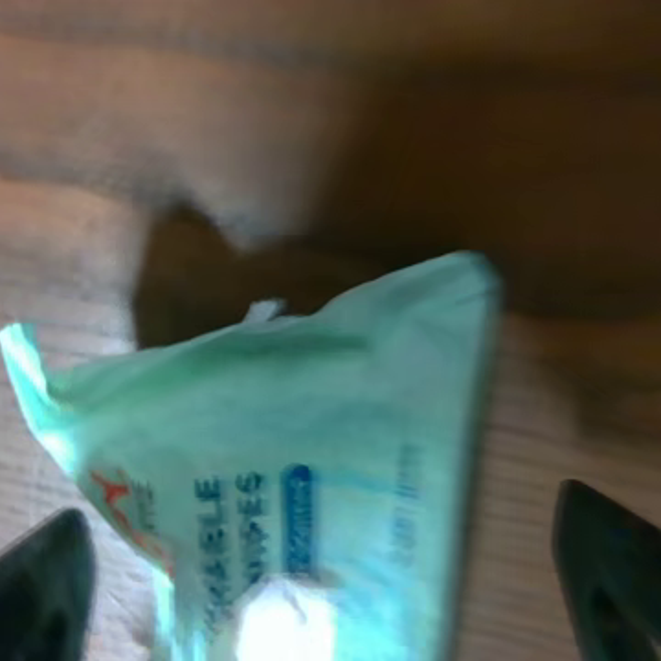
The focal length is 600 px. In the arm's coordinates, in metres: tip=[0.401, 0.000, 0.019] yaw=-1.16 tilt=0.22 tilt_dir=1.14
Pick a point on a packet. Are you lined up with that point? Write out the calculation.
Packet: pixel (261, 443)
Going straight down, the gripper lands at: (308, 521)
Offset right in the picture ~ -0.008 m
Offset up in the picture ~ 0.015 m
Picture right, in the arm's axes = (cos(yaw), sin(yaw)) = (cos(-1.16), sin(-1.16)) = (0.399, -0.917)
Picture up, in the arm's axes = (-sin(yaw), cos(yaw)) = (0.917, 0.399)
Move = offset right * picture right + offset up * picture up = -0.008 * (0.399, -0.917) + 0.015 * (0.917, 0.399) = (0.011, 0.013) m
New position = tip + move = (0.401, 0.000) + (0.011, 0.013) = (0.412, 0.013) m
Length of the move = sqrt(0.011**2 + 0.013**2) = 0.017 m
Lined up (within 0.02 m)? 0.017 < 0.02, so yes
